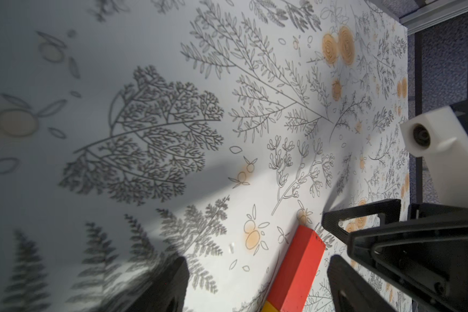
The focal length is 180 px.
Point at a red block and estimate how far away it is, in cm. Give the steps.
Position in the image: (297, 269)
Opposite edges: (280, 265), (314, 278)
Span in pixels = √((314 − 280)² + (278 − 265)²) = 36 px
Physical span ≈ 3.1 cm
Depth = focal length × physical span / span in pixels = 180 × 3.1 / 36 = 15.5 cm
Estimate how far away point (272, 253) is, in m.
0.143
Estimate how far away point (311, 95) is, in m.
0.170
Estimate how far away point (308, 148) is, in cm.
16.9
